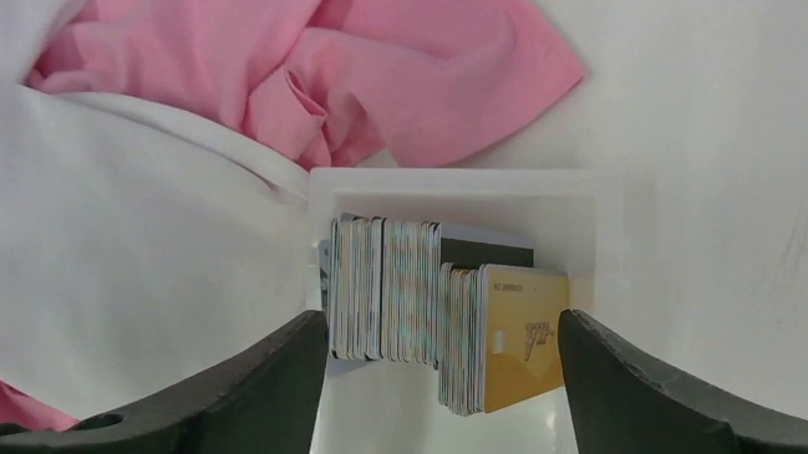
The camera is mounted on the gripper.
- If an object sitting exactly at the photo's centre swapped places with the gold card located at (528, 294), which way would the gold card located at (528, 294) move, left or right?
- Left.
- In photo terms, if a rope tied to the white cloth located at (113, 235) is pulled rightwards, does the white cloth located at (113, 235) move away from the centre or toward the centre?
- Toward the centre.
